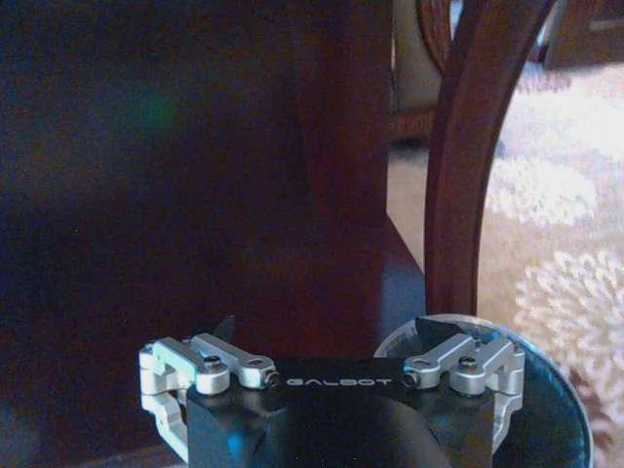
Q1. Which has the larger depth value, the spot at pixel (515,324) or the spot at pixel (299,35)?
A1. the spot at pixel (515,324)

